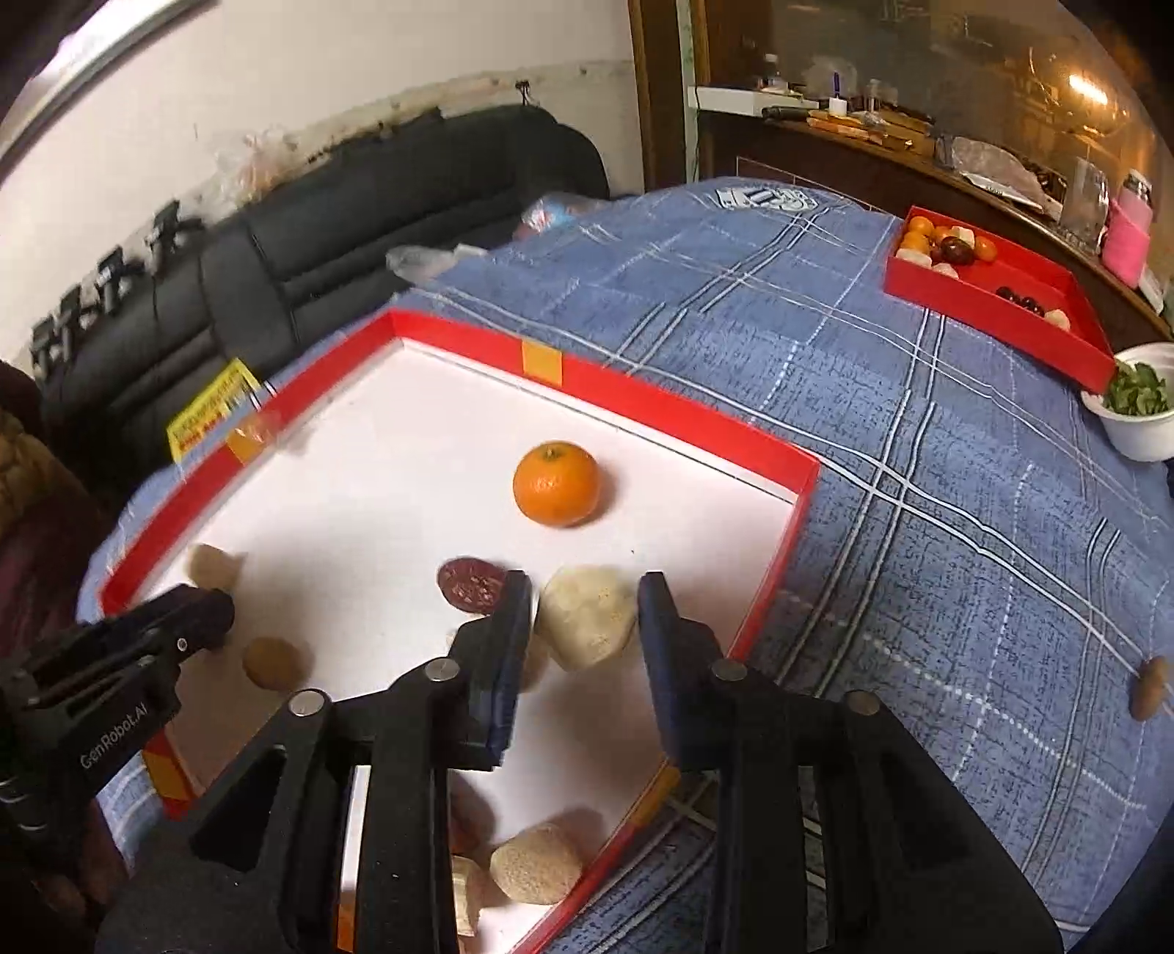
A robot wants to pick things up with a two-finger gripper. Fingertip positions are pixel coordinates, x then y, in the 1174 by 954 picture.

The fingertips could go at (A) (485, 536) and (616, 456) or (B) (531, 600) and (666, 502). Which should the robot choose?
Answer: A

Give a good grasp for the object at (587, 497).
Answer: [[485, 483], [643, 520]]

